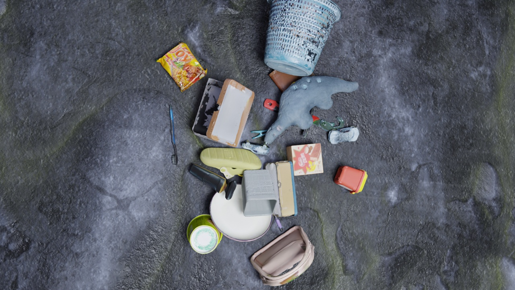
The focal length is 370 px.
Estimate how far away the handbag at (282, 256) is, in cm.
106.1
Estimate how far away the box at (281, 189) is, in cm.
113.7
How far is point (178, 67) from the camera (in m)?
1.121
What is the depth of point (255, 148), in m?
1.144
